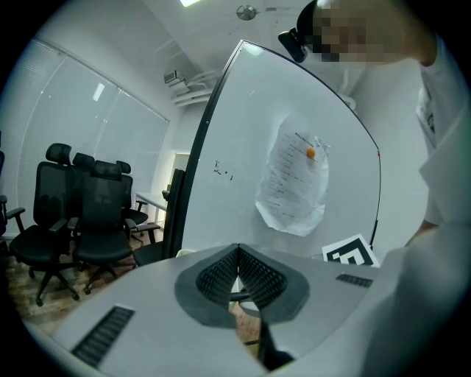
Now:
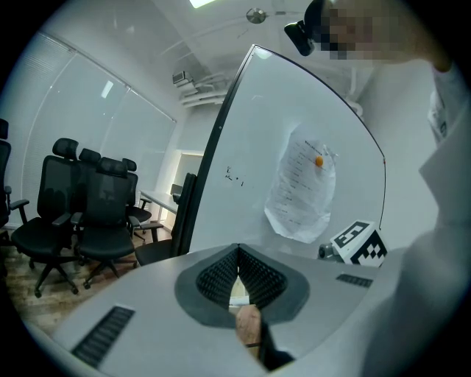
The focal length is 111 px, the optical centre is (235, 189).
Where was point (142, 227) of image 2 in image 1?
[139, 229]
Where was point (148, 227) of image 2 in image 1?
[145, 228]
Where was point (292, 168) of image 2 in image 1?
[283, 161]
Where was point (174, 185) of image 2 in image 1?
[169, 186]
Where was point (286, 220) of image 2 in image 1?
[279, 213]
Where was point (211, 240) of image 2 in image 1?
[203, 236]
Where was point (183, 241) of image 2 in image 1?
[175, 238]
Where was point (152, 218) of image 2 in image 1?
[149, 220]
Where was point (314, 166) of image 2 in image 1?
[306, 158]
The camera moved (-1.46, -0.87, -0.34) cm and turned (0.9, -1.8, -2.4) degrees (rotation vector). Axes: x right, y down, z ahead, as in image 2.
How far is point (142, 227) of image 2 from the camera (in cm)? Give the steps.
Same point in image 1: (139, 229)
Lens distortion: too large to triangulate
Depth by eye ≈ 81.8 cm
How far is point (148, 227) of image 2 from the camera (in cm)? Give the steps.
Same point in image 1: (145, 228)
Lens distortion: too large to triangulate
Depth by eye ≈ 85.8 cm
